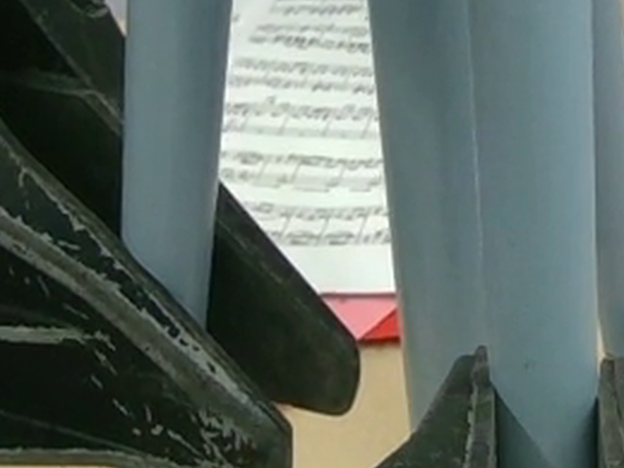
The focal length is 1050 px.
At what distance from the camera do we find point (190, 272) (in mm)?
166

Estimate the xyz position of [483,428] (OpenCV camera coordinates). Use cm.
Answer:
(1.8, 2.0, 11.0)

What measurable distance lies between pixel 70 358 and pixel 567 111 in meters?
0.09

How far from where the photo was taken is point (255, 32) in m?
0.65

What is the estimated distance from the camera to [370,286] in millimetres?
465

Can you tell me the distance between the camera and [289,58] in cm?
62.6

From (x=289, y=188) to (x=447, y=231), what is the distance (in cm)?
39.5

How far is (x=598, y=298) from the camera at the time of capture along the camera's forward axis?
12.0 centimetres

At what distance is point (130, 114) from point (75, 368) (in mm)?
42

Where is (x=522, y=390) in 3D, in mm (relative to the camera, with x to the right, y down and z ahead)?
(24, 18, 121)

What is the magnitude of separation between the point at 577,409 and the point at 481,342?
24 mm

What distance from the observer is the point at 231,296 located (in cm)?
17.8

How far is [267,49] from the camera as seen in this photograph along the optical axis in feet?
2.09

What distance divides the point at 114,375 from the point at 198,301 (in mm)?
16

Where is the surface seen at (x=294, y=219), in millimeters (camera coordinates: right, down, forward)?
(-7, -7, 513)

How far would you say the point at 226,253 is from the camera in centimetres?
17.6

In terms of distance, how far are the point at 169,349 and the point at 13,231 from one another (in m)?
0.03

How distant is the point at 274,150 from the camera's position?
22.04 inches
